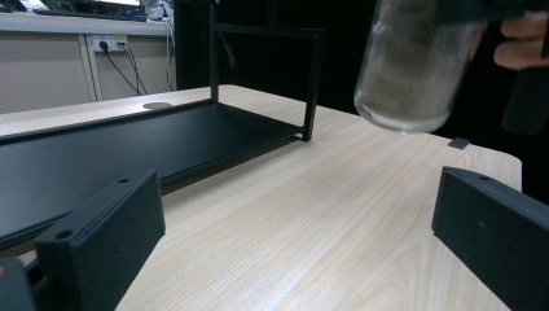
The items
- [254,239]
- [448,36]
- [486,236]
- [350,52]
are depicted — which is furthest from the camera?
[350,52]

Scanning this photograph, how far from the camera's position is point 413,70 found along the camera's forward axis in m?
0.151

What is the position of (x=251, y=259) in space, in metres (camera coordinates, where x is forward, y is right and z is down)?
(0.181, -0.014, 0.067)

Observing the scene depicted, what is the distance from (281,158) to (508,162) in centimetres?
30.4

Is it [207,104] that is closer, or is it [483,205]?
[483,205]

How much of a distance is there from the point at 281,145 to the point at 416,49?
0.232 m

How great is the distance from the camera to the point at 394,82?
15.9 centimetres

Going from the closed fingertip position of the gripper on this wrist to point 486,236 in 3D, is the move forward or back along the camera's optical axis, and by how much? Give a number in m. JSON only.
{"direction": "back", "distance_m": 0.035}

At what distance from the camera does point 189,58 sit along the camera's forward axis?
1.317 metres

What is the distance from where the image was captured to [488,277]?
77 millimetres

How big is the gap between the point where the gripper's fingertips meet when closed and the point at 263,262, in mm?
91

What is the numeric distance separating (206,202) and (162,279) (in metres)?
0.081

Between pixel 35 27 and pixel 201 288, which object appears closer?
pixel 201 288

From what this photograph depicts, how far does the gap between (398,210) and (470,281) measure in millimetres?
78

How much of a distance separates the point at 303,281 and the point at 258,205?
0.276 feet

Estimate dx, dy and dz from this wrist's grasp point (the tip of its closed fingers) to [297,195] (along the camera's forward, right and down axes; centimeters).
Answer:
(14.4, 1.2, 2.8)

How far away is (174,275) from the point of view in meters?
0.165

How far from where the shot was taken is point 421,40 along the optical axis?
0.476ft

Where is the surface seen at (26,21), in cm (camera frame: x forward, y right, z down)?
(124.1, -109.6, -59.6)

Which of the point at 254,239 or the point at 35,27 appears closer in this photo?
the point at 254,239

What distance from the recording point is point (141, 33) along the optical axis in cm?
161.5

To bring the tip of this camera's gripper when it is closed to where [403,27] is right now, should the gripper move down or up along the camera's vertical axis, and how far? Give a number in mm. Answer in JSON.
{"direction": "up", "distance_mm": 76}

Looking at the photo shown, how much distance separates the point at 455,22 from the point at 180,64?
1354 mm

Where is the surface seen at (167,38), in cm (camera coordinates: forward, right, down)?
(175.3, -66.5, -73.6)

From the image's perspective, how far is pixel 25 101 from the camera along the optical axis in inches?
52.57

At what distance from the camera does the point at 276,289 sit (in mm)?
161

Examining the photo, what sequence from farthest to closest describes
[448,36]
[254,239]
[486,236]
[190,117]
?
1. [190,117]
2. [254,239]
3. [448,36]
4. [486,236]
